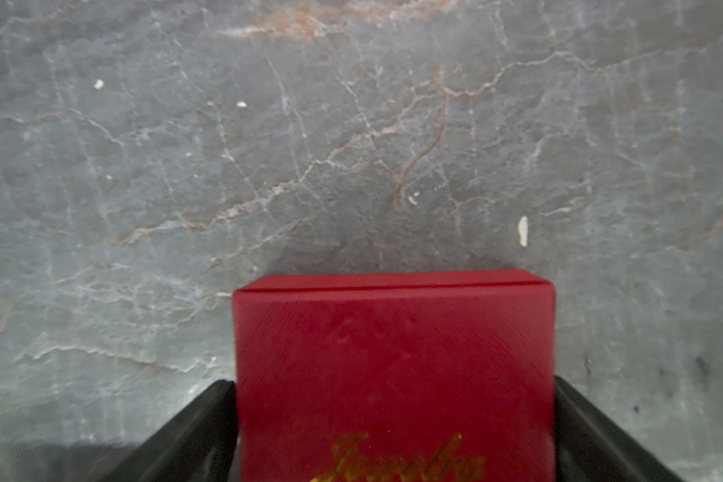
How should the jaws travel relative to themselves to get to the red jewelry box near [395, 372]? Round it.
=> Right 0cm / up 2cm / back 1cm
